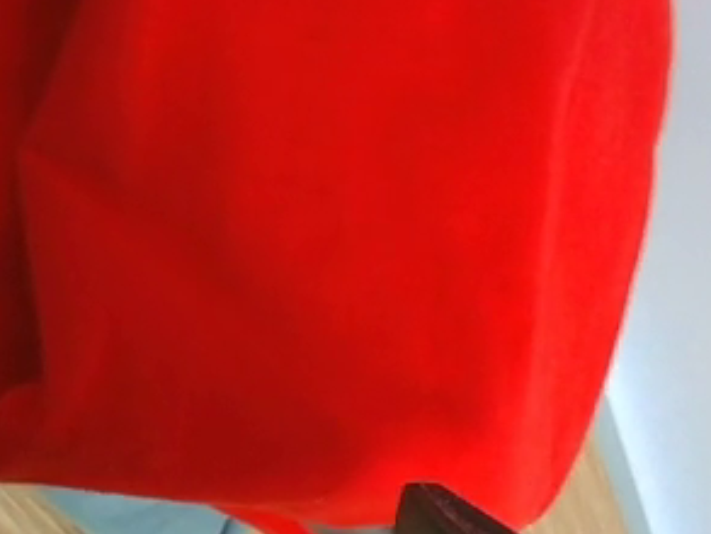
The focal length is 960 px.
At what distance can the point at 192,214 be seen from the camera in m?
0.157

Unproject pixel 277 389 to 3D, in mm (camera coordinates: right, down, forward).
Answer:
(-13, 21, 161)

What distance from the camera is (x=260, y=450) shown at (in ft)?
0.508

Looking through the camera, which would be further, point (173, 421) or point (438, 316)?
point (438, 316)

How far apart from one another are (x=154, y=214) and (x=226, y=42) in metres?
0.032

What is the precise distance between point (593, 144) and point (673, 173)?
0.179 metres

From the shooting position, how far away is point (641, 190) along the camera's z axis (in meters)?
0.294

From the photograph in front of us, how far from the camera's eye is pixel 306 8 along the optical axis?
17.1cm

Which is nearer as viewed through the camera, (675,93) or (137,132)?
(137,132)

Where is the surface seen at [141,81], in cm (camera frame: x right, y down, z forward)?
(-3.4, -2.9, 15.0)

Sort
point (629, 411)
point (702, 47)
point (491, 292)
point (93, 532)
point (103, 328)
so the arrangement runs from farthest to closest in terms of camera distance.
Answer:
point (629, 411) > point (702, 47) > point (93, 532) > point (491, 292) > point (103, 328)

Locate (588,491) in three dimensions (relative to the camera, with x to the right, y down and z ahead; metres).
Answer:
(0.124, 0.121, 0.526)

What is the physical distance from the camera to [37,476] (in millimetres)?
127

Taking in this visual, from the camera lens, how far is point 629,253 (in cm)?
29.5

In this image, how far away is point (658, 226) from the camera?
443 millimetres

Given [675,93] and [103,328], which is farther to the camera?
[675,93]

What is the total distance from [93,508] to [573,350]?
138mm

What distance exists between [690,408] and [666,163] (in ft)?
0.522

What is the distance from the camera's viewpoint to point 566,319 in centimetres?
25.9

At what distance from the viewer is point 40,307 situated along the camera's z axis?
0.133m

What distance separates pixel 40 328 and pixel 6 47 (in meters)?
0.046

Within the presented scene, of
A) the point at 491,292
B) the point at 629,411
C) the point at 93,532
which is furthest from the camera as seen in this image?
the point at 629,411
